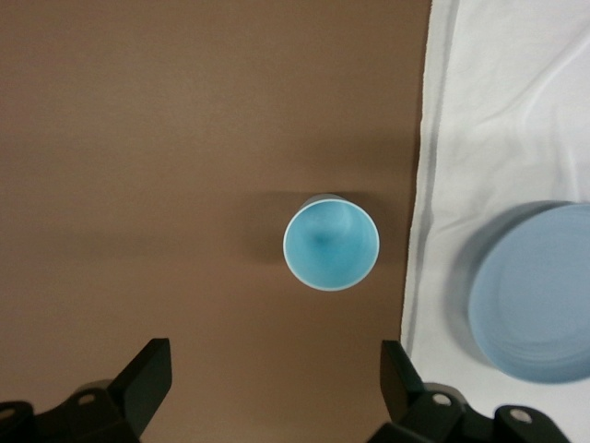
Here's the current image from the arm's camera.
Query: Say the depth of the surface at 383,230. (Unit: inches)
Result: about 14.2in
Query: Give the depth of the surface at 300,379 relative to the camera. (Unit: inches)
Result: about 15.7in
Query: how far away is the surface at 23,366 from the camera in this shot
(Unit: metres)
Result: about 0.391m
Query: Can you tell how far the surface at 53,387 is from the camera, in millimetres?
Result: about 397mm
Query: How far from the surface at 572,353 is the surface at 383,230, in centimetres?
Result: about 25.3cm
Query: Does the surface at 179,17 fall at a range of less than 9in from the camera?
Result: no
